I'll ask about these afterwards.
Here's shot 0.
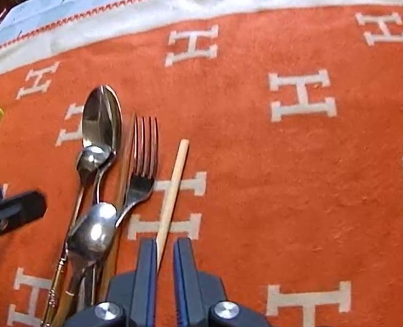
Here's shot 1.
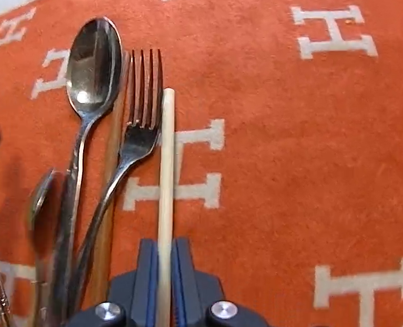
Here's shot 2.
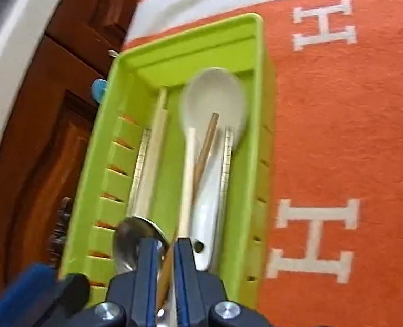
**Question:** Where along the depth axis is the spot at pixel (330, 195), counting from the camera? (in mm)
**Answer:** 168

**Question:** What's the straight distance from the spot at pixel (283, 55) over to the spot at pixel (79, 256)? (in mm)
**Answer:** 195

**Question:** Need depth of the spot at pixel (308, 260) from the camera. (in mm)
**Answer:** 161

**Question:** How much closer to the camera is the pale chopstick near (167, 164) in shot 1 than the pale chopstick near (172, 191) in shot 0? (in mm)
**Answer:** 55

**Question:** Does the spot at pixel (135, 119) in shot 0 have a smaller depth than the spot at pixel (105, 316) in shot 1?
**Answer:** no

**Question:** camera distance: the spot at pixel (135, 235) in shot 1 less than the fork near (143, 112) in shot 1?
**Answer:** yes

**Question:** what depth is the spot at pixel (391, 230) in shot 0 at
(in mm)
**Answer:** 158

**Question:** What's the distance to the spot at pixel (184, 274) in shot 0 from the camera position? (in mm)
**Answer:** 96

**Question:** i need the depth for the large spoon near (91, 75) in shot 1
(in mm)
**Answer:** 170

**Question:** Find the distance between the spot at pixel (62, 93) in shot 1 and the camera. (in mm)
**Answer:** 189

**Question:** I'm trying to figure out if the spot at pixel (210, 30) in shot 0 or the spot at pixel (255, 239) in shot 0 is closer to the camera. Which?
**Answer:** spot at pixel (255, 239) in shot 0

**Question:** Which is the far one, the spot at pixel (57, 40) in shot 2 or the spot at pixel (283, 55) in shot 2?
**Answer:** spot at pixel (57, 40) in shot 2

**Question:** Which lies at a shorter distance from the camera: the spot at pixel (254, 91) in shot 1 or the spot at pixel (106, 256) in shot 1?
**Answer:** spot at pixel (106, 256) in shot 1

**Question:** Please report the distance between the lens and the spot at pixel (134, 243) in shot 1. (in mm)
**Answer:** 140

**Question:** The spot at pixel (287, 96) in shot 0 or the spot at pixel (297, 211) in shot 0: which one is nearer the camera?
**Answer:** spot at pixel (297, 211) in shot 0

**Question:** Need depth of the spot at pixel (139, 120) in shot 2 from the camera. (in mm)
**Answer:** 244

